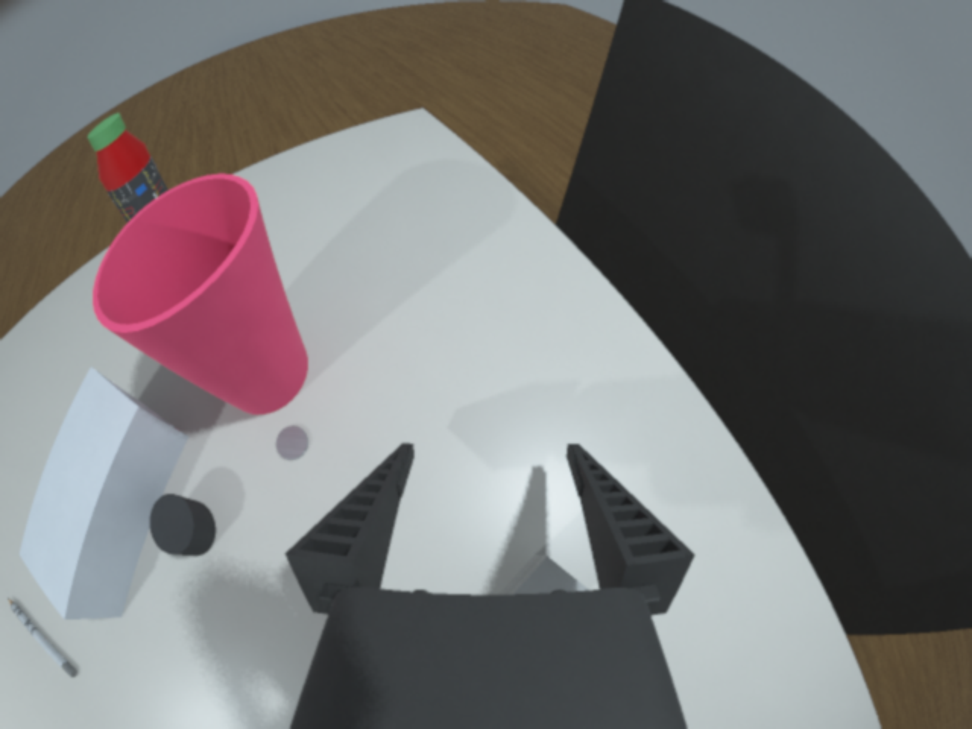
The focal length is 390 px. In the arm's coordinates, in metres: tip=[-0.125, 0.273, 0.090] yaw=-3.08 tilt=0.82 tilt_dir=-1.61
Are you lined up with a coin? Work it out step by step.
Coin: pixel (292, 442)
Spot straight below the gripper: (484, 463)
Offset right in the picture ≈ -0.102 m
Offset up in the picture ≈ 0.003 m
Picture right, in the arm's axes = (cos(yaw), sin(yaw)) = (cos(-3.08), sin(-3.08)) = (-0.998, -0.062)
Picture up, in the arm's axes = (-sin(yaw), cos(yaw)) = (0.062, -0.998)
Move = offset right · picture right + offset up · picture up = -0.102 · (-0.998, -0.062) + 0.003 · (0.062, -0.998) = (0.102, 0.003) m
Target = tip + move = (-0.125, 0.273) + (0.102, 0.003) = (-0.023, 0.276) m
Distance to move = √(0.102² + 0.003²) = 0.102 m
Lined up (within 0.02 m)? 0.102 ≥ 0.02, so no
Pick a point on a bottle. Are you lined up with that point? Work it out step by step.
Bottle: pixel (125, 167)
Spot straight below the gripper: (484, 463)
Offset right in the picture ≈ -0.274 m
Offset up in the picture ≈ 0.160 m
Picture right, in the arm's axes = (cos(yaw), sin(yaw)) = (cos(-3.08), sin(-3.08)) = (-0.998, -0.062)
Picture up, in the arm's axes = (-sin(yaw), cos(yaw)) = (0.062, -0.998)
Move = offset right · picture right + offset up · picture up = -0.274 · (-0.998, -0.062) + 0.160 · (0.062, -0.998) = (0.283, -0.143) m
Target = tip + move = (-0.125, 0.273) + (0.283, -0.143) = (0.158, 0.130) m
Distance to move = √(0.283² + (-0.143)²) = 0.317 m
Lined up (within 0.02 m)? 0.317 ≥ 0.02, so no
